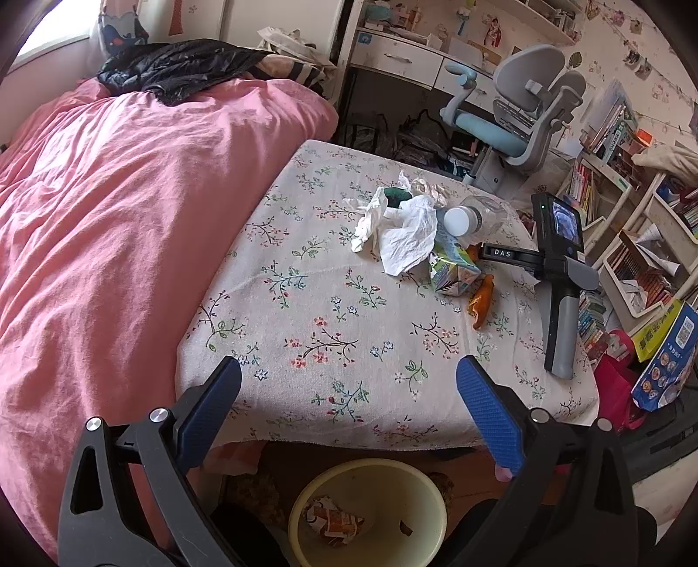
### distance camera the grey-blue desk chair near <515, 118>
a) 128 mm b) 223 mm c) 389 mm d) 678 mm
d

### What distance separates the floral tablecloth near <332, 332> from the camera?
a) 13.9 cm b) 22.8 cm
b

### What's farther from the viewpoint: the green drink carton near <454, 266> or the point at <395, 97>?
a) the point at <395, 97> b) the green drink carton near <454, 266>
a

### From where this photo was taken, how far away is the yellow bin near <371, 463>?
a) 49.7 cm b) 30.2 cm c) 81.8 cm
b

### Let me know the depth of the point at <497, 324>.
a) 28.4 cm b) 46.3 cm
a

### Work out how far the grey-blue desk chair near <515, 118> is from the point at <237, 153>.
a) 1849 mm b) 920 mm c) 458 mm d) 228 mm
b

